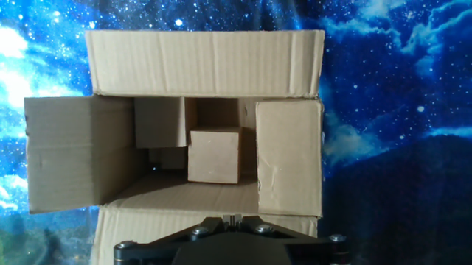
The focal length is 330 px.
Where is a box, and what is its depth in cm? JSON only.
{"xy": [215, 146], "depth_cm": 37.4}
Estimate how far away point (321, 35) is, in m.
0.263
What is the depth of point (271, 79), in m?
0.278
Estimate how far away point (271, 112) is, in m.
0.291
